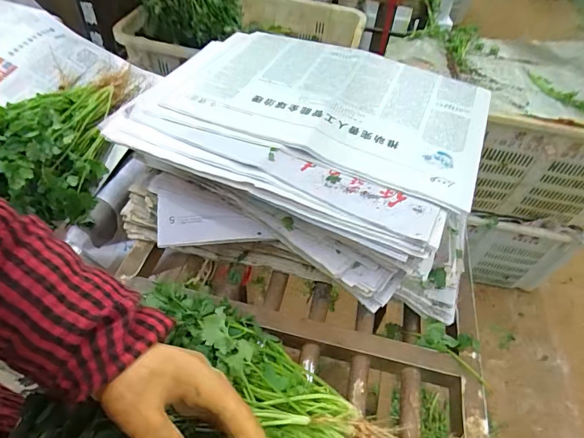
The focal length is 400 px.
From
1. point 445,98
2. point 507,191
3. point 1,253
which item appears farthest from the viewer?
point 507,191

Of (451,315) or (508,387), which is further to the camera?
(508,387)

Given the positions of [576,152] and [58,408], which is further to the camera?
[576,152]

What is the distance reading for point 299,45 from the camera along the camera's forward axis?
2.041 feet

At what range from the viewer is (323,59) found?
1.942 ft

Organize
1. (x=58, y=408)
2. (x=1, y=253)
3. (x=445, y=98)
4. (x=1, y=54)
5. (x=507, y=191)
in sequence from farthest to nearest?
(x=507, y=191)
(x=1, y=54)
(x=445, y=98)
(x=58, y=408)
(x=1, y=253)

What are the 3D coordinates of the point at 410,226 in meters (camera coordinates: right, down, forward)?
(0.123, 0.007, 0.411)

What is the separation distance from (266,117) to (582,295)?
170.0 cm

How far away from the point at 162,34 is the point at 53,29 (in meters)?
0.39

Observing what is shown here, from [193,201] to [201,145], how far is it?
0.08 meters

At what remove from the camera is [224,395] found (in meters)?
0.29

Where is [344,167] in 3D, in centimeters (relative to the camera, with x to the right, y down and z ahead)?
(6.0, -5.9, 45.3)

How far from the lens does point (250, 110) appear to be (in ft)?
1.64

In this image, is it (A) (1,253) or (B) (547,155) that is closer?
(A) (1,253)

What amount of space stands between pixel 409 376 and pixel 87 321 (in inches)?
13.54

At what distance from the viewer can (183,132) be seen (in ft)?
1.56

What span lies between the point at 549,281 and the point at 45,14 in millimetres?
1863

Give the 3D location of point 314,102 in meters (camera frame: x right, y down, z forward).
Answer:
(0.029, -0.150, 0.512)

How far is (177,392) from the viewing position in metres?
0.29

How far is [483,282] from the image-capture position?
151.2 centimetres

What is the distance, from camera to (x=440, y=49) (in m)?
1.26

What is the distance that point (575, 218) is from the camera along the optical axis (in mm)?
1232

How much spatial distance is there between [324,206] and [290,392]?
187 millimetres
